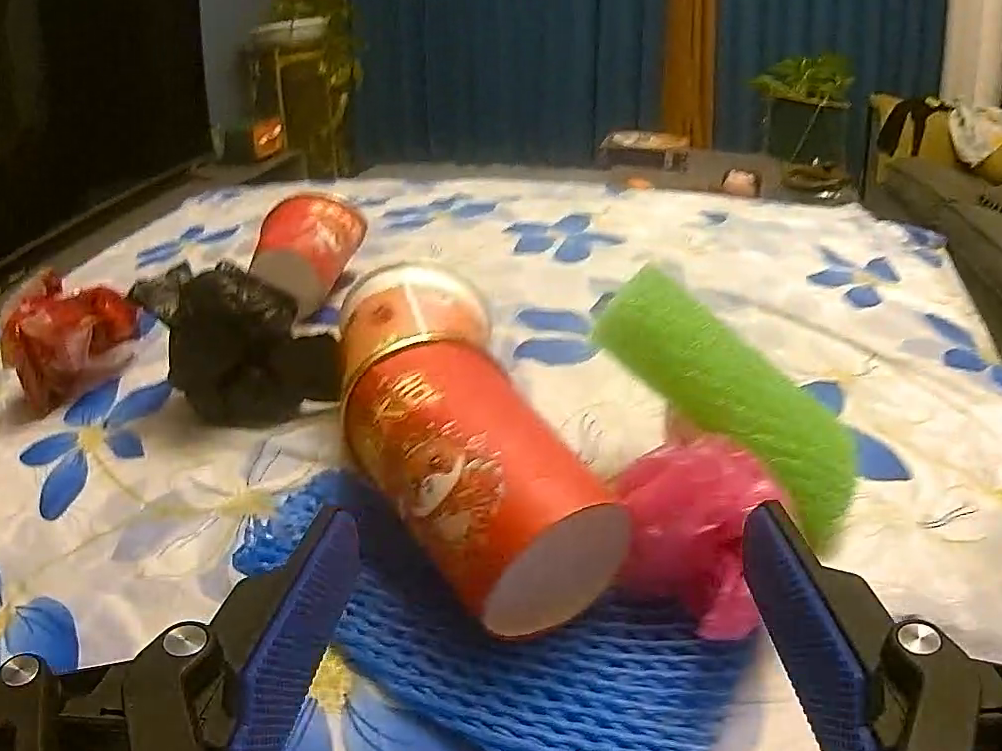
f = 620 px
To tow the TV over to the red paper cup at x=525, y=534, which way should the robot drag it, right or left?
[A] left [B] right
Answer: B
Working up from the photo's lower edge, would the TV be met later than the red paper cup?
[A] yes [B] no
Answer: A
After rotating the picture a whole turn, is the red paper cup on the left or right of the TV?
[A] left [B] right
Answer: B
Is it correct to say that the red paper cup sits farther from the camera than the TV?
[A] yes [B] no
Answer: B
